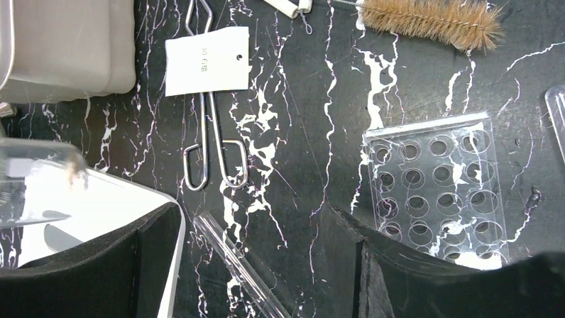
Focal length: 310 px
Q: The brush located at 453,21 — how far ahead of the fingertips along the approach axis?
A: ~4.9 inches
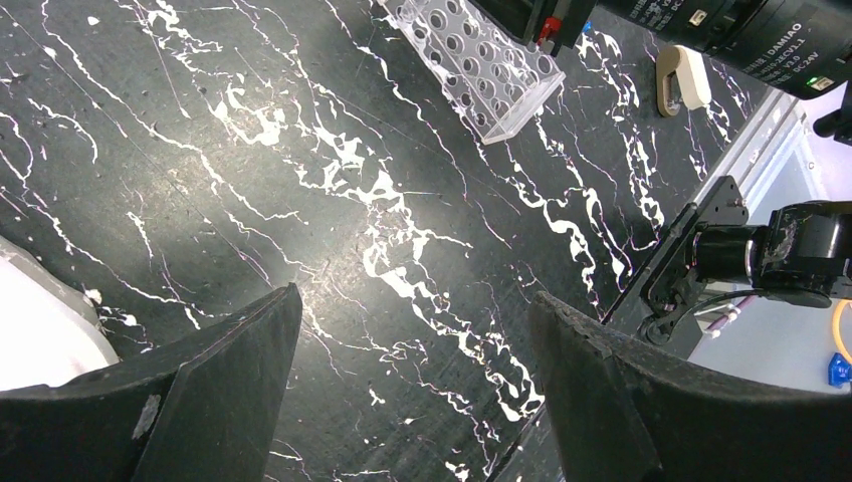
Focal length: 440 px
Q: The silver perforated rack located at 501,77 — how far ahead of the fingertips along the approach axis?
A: ~9.7 inches
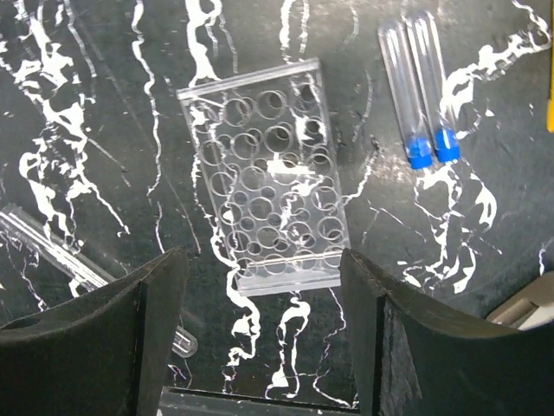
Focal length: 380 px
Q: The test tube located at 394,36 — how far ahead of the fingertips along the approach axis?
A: ~4.8 inches
